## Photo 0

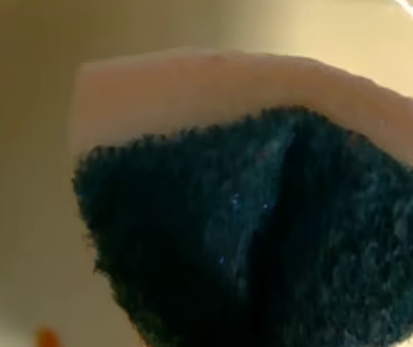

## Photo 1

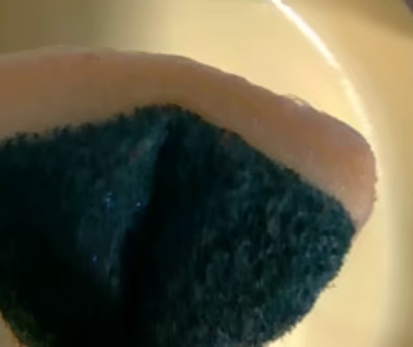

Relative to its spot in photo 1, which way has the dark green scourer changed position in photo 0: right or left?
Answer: Right
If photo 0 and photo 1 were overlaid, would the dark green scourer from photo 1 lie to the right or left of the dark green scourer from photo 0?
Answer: Left
